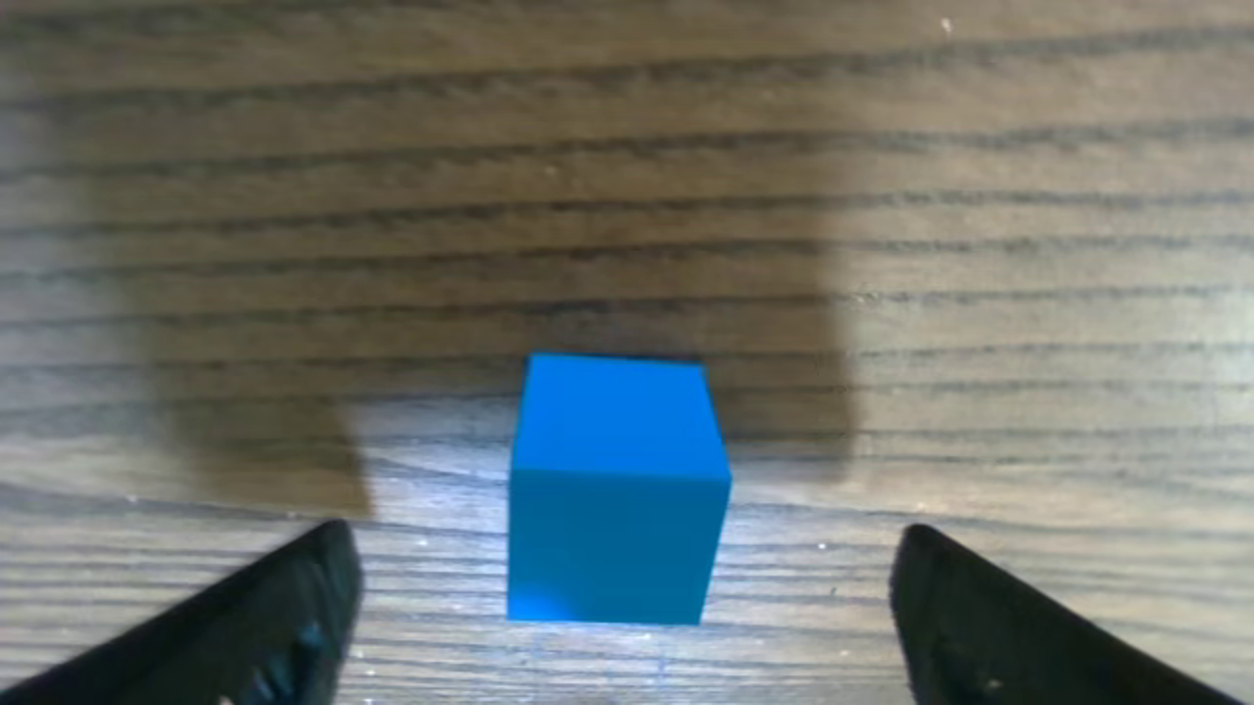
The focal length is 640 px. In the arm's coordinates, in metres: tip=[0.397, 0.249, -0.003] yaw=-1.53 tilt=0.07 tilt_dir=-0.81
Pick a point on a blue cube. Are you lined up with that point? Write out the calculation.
Blue cube: at (618, 488)
Going straight down, the gripper lands at: (626, 556)
Error right in the image ≈ -0.002 m
Error up in the image ≈ 0.023 m
Image right, in the arm's axes = (cos(yaw), sin(yaw)) = (cos(-1.53), sin(-1.53)) = (0.041, -0.999)
Image up, in the arm's axes = (-sin(yaw), cos(yaw)) = (0.999, 0.041)
Move = error right × image right + error up × image up = -0.002 × (0.041, -0.999) + 0.023 × (0.999, 0.041) = (0.023, 0.003) m
New position = tip + move = (0.397, 0.249) + (0.023, 0.003) = (0.420, 0.252) m
Distance to move = √(0.023² + 0.003²) = 0.023 m
Lined up (within 0.02 m)? 0.023 ≥ 0.02, so no
